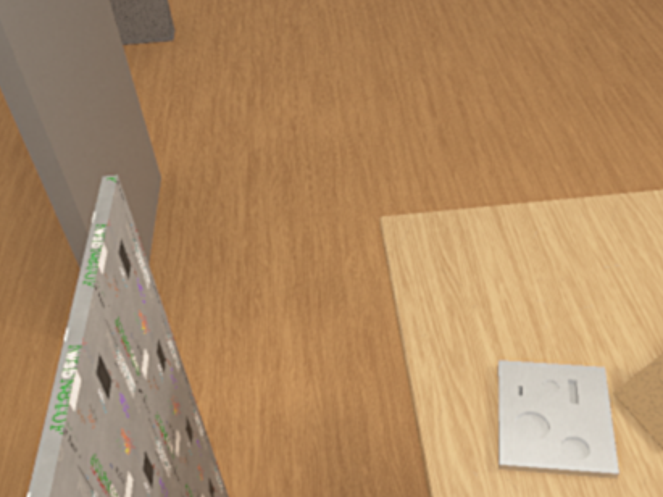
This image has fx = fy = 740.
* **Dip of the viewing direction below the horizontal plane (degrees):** 41
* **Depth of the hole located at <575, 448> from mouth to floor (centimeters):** 0.6
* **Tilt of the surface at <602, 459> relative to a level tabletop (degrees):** 0
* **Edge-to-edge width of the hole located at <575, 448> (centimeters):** 3.1
